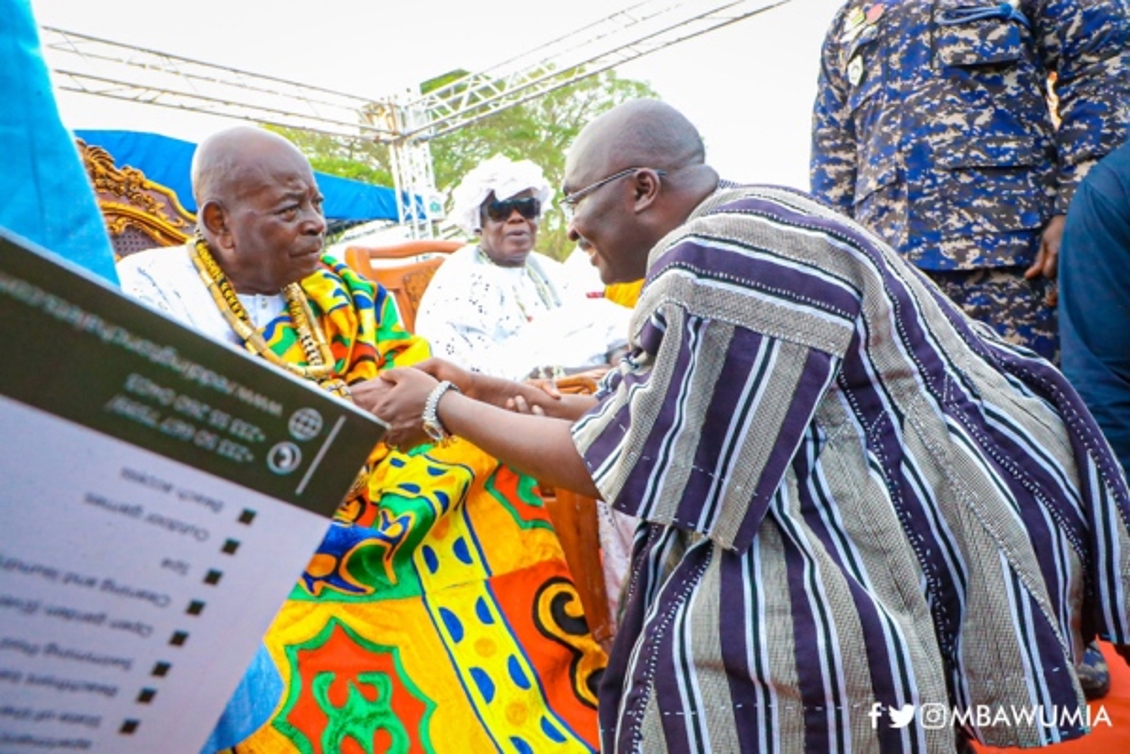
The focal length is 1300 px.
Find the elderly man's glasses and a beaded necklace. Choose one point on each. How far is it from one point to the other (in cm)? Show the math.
Elderly man's glasses: pixel (592, 187), depth ≈ 175.5 cm
Beaded necklace: pixel (253, 334), depth ≈ 203.4 cm
Difference in the image plane ≈ 55.9 cm
Depth difference = 203.4 − 175.5 = 27.9 cm
Distance = √(difference in the image plane² + depth difference²) = √(55.9² + 27.9²) = 62.5 cm
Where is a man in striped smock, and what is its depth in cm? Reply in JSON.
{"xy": [812, 479], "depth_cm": 156.6}
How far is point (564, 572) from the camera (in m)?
2.073
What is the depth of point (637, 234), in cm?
175.8
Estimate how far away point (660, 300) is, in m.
1.553
